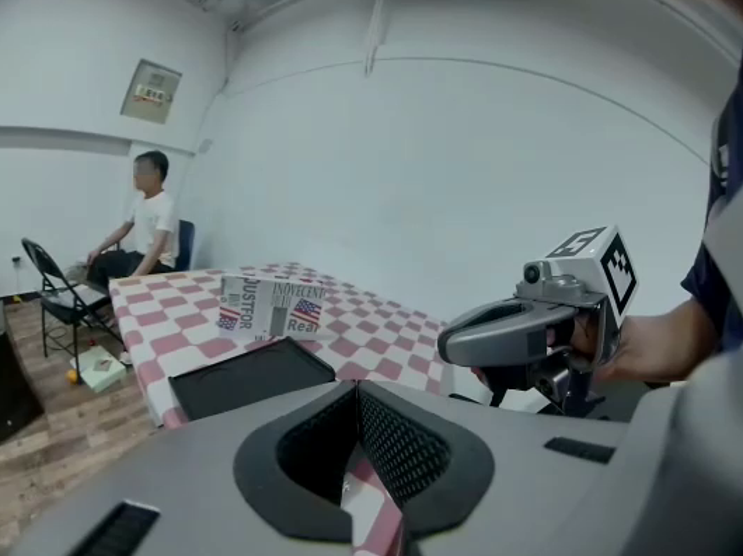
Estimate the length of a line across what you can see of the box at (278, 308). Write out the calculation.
True size ≈ 24.9 cm
Endpoints: (221, 306), (322, 310)
Apparent size = √((322 − 221)² + (310 − 306)²) = 101 px
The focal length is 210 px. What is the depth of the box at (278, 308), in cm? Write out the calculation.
Depth = focal length × true size ÷ apparent size = 210 × 24.9 ÷ 101 = 51.8 cm
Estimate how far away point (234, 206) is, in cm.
160.0
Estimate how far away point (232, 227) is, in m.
1.631
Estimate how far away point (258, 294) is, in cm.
47.0
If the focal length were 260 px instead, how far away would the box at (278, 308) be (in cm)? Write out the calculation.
Depth = focal length × true size ÷ apparent size = 260 × 24.9 ÷ 101 = 64.1 cm
